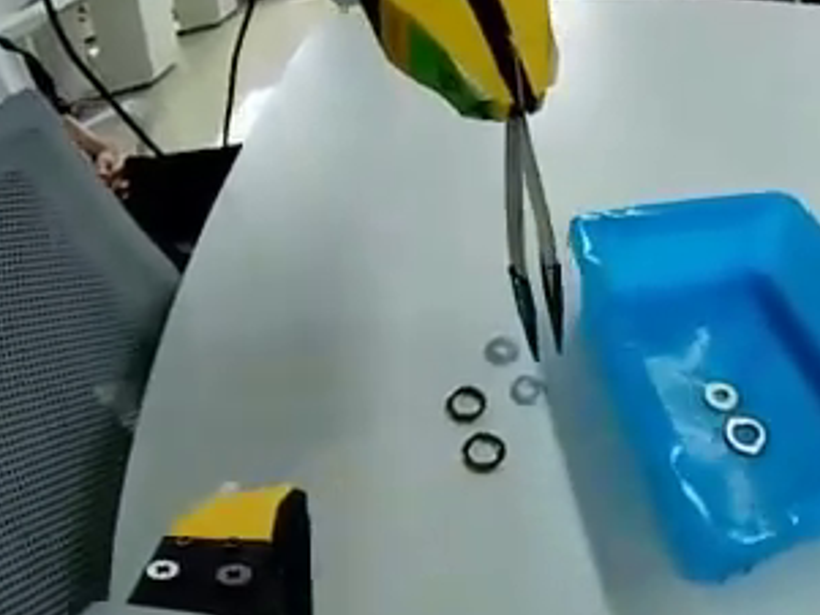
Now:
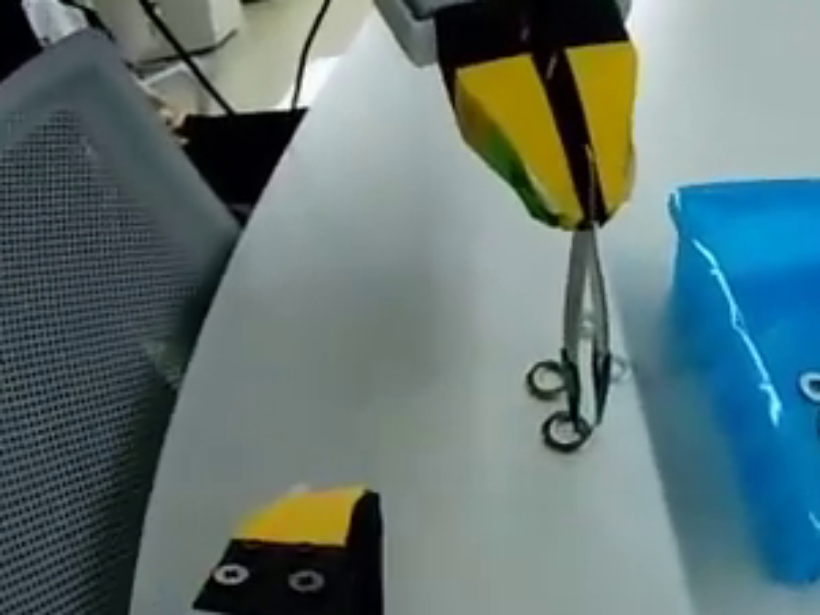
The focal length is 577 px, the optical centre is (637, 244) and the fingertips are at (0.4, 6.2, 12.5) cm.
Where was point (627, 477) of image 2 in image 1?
[543, 491]
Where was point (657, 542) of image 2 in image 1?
[573, 550]
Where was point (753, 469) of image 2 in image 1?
[658, 478]
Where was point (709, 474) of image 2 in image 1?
[621, 485]
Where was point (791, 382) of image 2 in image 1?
[696, 393]
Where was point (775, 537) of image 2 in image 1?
[683, 540]
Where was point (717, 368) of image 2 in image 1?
[624, 384]
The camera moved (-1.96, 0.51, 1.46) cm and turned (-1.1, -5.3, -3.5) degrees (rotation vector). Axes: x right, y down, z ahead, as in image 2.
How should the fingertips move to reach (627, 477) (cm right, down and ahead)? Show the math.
Match in image 1: (543, 491)
Lens distortion: too large to triangulate
Depth ≈ 20.0 cm
Right of the camera ≈ -0.3 cm
Down from the camera ≈ 8.6 cm
From the fingertips = (right, down, depth) − fingertips = (-0.3, 8.6, 20.0) − (0.4, 6.2, 12.5) = (-0.7, 2.4, 7.5) cm
Would closing now pinch that exact spot? no
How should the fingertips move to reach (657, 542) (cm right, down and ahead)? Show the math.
Match in image 1: (573, 550)
Lens distortion: too large to triangulate
Depth ≈ 18.0 cm
Right of the camera ≈ 0.7 cm
Down from the camera ≈ 10.3 cm
From the fingertips = (right, down, depth) − fingertips = (0.7, 10.3, 18.0) − (0.4, 6.2, 12.5) = (0.3, 4.1, 5.5) cm
Would closing now pinch that exact spot? no
